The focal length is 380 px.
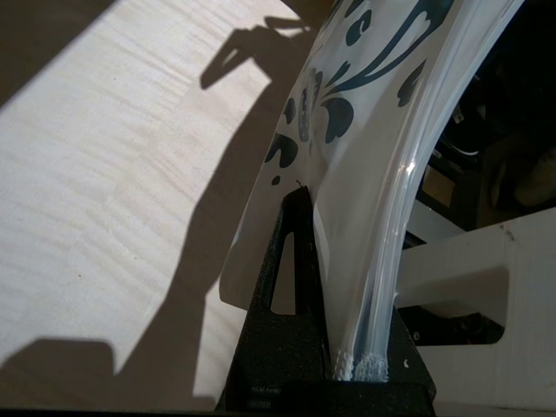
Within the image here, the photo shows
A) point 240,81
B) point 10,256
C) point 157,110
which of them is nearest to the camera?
point 10,256

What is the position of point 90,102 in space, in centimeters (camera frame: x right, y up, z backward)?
(-12.5, 7.1, -25.1)

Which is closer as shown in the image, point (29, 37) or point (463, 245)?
point (29, 37)

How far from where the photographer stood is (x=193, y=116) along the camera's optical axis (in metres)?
0.28

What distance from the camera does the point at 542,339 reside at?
0.729 feet

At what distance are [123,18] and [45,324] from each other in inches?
8.68

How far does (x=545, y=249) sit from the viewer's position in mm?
253

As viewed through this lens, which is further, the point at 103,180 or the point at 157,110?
the point at 157,110

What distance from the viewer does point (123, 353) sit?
0.21 m

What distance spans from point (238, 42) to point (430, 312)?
0.38 metres

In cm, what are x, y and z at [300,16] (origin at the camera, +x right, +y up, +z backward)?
(2.3, 19.2, -37.8)

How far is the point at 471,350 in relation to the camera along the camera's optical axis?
0.853 feet

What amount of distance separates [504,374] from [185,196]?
0.24 m

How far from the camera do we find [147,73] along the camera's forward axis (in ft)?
0.91

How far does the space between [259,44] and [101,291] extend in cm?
24.7

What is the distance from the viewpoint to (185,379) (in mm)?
224

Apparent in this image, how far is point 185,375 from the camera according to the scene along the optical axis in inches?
8.86

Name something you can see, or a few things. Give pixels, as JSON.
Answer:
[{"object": "bag", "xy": [364, 145]}]
